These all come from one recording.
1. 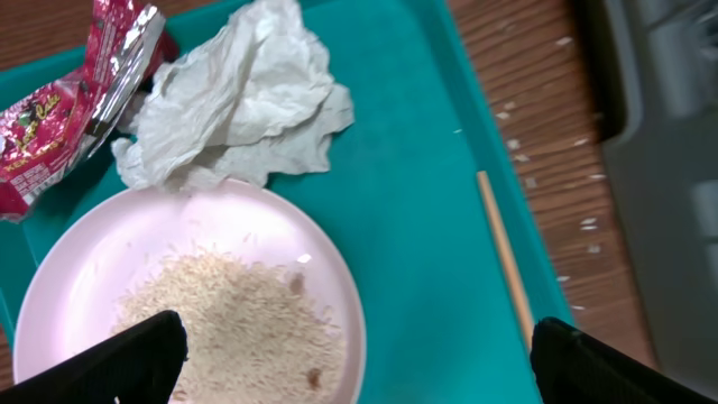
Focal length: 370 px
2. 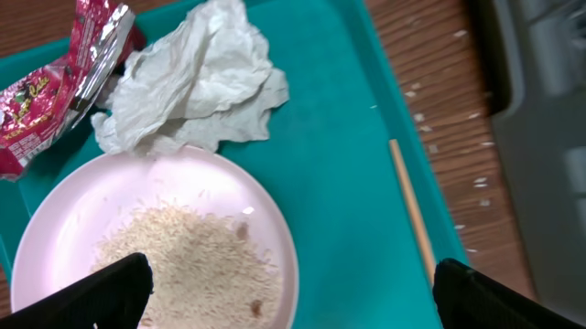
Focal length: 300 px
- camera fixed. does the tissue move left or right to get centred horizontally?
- right
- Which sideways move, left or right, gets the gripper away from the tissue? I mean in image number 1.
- right
